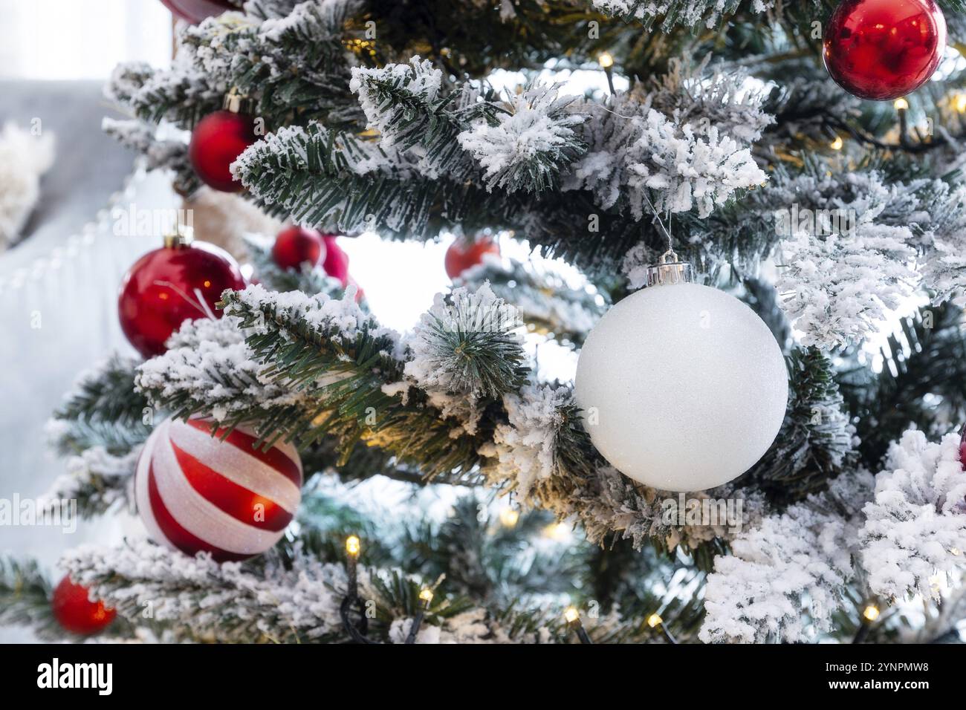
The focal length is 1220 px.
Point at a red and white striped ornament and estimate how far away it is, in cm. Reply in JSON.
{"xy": [215, 490], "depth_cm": 57.3}
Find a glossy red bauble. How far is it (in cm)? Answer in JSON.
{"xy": [173, 292], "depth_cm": 62.1}
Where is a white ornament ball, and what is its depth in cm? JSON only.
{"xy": [681, 388], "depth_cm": 46.0}
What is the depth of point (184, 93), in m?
0.608
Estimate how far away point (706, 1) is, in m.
0.479
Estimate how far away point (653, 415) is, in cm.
46.2
